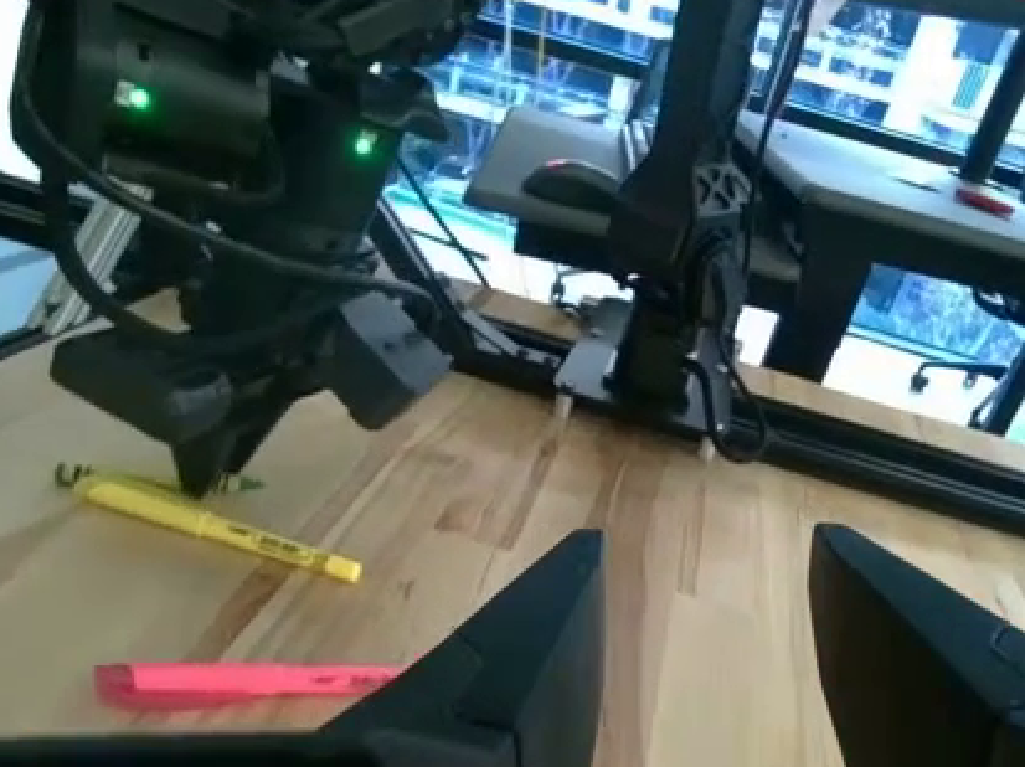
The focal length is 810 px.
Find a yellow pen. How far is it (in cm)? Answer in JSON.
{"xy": [219, 524], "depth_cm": 37.7}
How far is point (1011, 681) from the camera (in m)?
0.063
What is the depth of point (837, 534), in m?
0.102
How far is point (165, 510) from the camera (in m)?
0.374
